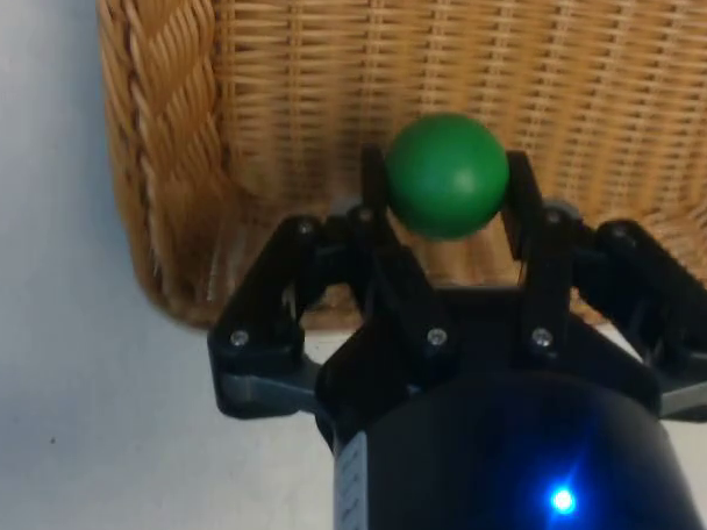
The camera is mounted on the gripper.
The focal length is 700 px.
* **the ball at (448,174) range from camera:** 20 centimetres
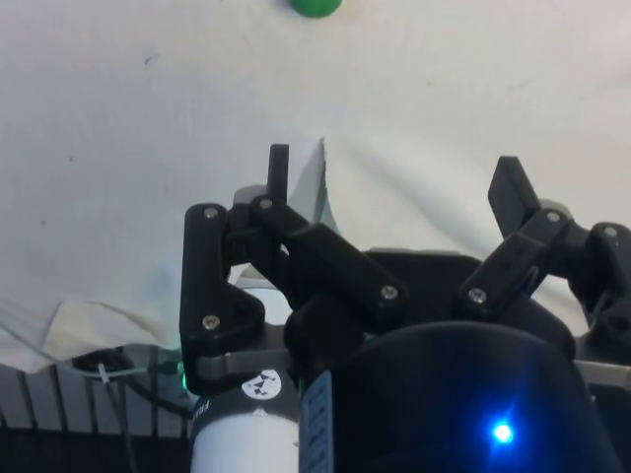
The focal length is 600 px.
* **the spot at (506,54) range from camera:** 48 centimetres
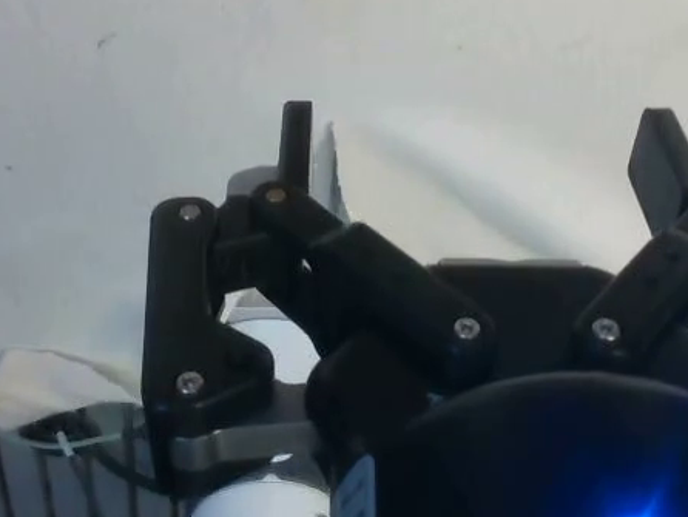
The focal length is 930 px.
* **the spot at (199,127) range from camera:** 64 centimetres
